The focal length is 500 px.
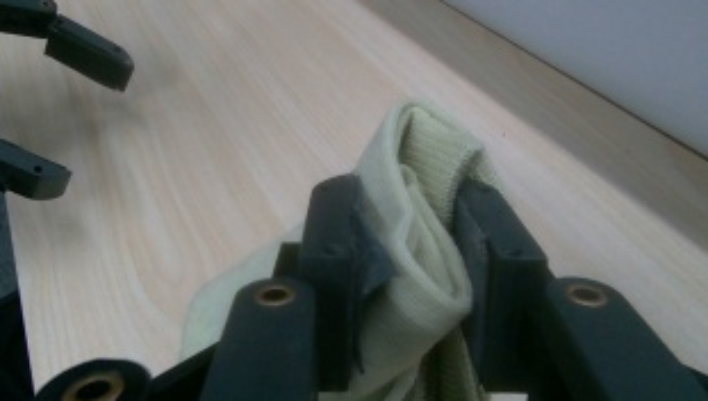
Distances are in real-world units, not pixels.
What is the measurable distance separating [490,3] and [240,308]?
207 millimetres

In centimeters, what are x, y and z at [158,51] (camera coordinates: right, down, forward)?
(-11.6, -8.8, 28.9)

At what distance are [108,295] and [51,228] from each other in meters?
0.053

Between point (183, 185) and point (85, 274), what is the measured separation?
2.16 inches

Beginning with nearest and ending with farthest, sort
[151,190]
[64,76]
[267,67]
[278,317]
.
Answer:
[278,317] < [151,190] < [267,67] < [64,76]

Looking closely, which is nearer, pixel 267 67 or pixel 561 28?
pixel 561 28

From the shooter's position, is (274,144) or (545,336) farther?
(274,144)

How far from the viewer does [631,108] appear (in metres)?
0.194

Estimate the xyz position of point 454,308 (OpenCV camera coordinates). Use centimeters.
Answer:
(1.6, 1.7, 7.9)

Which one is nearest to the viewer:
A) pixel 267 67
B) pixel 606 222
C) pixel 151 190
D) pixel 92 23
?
pixel 606 222

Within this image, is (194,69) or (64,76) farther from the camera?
(64,76)

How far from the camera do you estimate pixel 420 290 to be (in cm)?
7.8

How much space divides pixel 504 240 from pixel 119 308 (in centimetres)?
17.2

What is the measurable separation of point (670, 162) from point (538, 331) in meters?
0.153

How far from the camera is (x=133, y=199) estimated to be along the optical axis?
0.228m

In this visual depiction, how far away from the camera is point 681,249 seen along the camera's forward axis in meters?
0.167

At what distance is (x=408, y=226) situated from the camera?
0.085 m

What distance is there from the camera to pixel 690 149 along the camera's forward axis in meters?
0.187

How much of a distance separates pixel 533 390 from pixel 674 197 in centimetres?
14.2

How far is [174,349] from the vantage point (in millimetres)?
184

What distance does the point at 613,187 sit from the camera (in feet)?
0.606

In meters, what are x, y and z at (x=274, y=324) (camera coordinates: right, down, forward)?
(-0.010, 0.016, 0.063)

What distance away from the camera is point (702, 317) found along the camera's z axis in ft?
0.508
